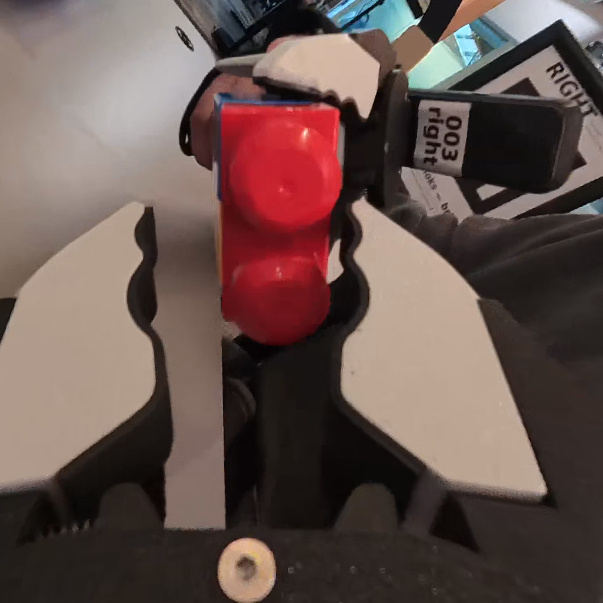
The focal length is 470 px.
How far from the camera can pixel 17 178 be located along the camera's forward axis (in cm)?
21.5

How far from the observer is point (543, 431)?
0.074 metres

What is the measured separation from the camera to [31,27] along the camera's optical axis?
0.271 metres

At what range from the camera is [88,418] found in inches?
2.71

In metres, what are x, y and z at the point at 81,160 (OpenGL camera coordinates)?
(-0.134, 0.087, -0.265)

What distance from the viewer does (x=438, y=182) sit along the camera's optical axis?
2.384 feet

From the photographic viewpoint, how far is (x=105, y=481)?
0.222 feet

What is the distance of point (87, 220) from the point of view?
25.0cm

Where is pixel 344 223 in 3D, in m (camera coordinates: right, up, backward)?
(0.010, 0.021, -0.118)

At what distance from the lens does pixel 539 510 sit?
0.066 meters

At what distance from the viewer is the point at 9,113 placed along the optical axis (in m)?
0.227

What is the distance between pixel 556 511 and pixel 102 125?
1.064ft

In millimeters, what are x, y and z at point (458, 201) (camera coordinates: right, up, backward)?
(230, 160, -724)
